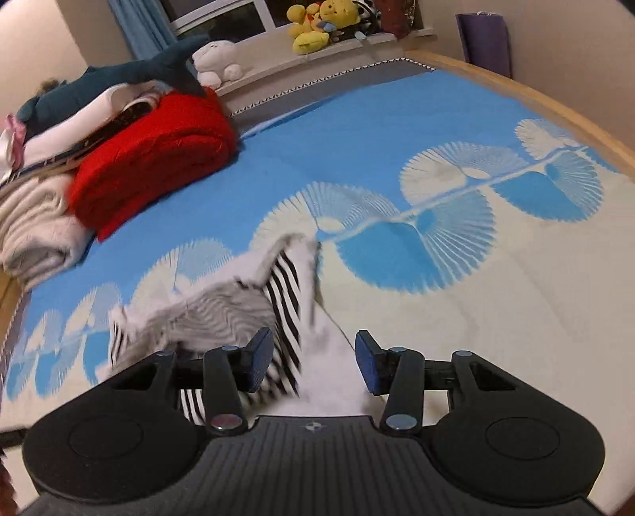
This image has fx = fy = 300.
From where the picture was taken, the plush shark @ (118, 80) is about 25.4 inches away.
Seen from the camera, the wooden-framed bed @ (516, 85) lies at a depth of 23.1 inches.
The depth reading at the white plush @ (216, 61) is 38.3 inches.
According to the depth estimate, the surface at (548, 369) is 9.3 inches from the camera.
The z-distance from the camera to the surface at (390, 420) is 2.3 inches.
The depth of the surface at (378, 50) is 40.0 inches.
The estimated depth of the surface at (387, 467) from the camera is 1.7 inches.
